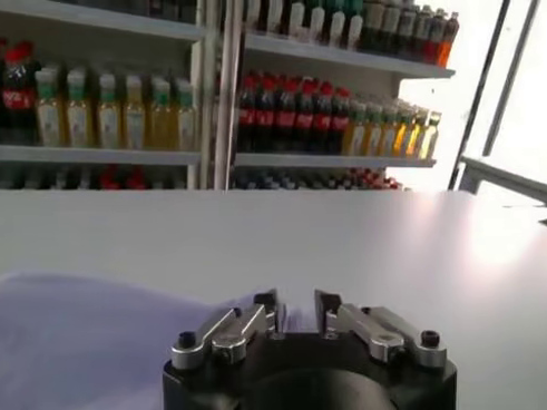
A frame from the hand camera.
Relative to the camera, the surface at (308, 220) is deeper than the surface at (137, 388) by 13.0 in.
The surface at (382, 47) sits 51.7 in from the camera.
From the lens, the surface at (19, 244) is about 16.0 in away.
For the surface at (37, 260) versus the surface at (507, 261), closer to the camera is the surface at (37, 260).
The real-world distance between the surface at (19, 244) and the surface at (482, 357) is approximately 19.6 in.
Seen from the camera, the surface at (482, 357) lies at a depth of 13.5 in.
